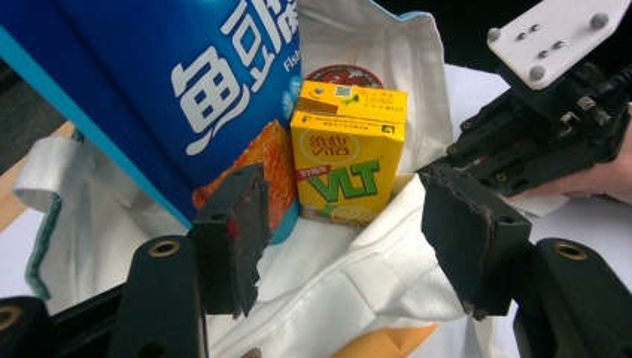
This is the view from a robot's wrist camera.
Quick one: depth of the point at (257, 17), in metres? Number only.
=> 0.168
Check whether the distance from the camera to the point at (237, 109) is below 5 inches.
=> Nope
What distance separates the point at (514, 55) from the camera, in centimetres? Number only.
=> 17.9
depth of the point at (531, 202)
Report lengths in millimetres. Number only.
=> 255
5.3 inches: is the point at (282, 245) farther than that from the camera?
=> Yep
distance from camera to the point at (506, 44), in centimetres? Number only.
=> 18.7
